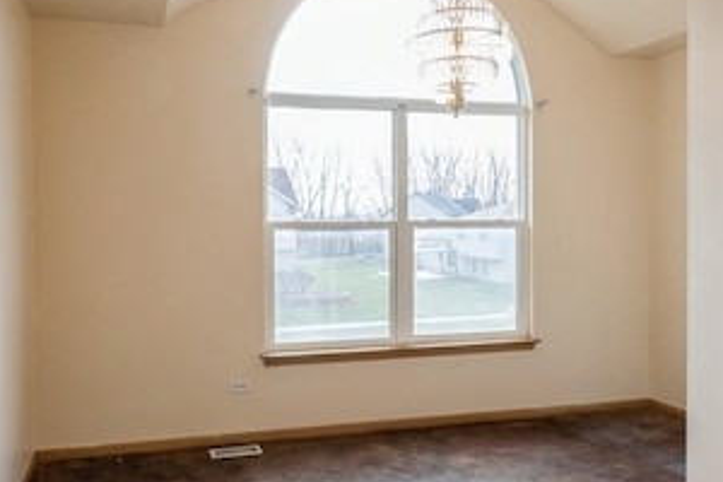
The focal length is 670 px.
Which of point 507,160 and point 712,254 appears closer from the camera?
point 712,254

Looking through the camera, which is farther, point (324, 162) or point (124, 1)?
point (324, 162)

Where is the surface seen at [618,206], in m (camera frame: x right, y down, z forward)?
(1.81, -0.25, 4.93)

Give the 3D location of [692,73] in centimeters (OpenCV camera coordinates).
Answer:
(149, -76, 314)

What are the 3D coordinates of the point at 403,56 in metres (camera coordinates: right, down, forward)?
(0.27, -1.23, 4.47)

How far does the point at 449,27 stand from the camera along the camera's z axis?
3.35 meters

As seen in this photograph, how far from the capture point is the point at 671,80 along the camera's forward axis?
4.81m

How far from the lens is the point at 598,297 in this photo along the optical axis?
492cm

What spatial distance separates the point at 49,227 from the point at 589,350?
12.1 ft

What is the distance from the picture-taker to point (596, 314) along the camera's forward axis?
492 centimetres

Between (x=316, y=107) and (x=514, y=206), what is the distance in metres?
1.57

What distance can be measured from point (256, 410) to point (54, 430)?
1.18m

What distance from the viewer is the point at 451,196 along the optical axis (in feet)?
15.2

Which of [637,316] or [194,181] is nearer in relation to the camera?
[194,181]

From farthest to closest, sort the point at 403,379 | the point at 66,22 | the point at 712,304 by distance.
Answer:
the point at 403,379
the point at 66,22
the point at 712,304

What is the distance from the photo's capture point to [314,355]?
4.23m

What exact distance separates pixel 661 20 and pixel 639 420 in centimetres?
261

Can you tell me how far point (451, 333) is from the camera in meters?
4.65

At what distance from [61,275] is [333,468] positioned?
1.90 metres

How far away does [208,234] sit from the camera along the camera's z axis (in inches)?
159

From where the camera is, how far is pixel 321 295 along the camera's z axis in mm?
4379

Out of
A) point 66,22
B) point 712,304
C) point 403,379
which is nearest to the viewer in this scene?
point 712,304

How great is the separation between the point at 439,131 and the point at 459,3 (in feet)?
4.33
